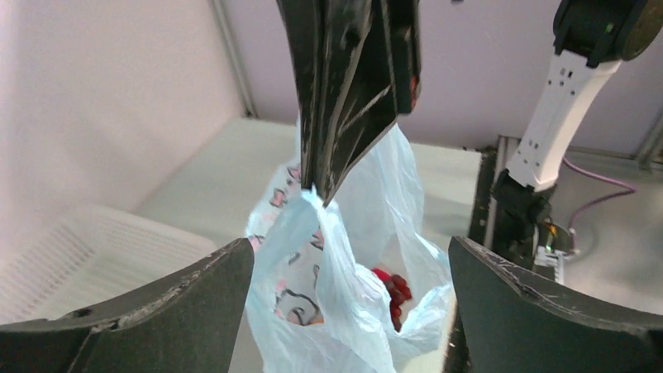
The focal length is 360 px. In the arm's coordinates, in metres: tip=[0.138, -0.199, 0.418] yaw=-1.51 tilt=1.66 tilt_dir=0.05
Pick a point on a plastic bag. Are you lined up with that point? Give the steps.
Plastic bag: at (302, 349)
Spot straight below the gripper: (359, 308)
Error right in the picture ≈ -0.042 m
Error up in the picture ≈ 0.005 m (as if seen from straight overhead; perspective puts the point's pixel below the landing spot)
Picture right, in the arm's axes = (cos(yaw), sin(yaw)) = (cos(-1.51), sin(-1.51)) = (0.061, -0.998)
Picture up, in the arm's axes = (-sin(yaw), cos(yaw)) = (0.998, 0.061)
Move = error right × picture right + error up × picture up = -0.042 × (0.061, -0.998) + 0.005 × (0.998, 0.061) = (0.002, 0.042) m
Target = tip + move = (0.138, -0.199) + (0.002, 0.042) = (0.140, -0.157) m
Length of the move = √(0.002² + 0.042²) = 0.042 m
Lined up (within 0.02 m)? 0.042 ≥ 0.02, so no
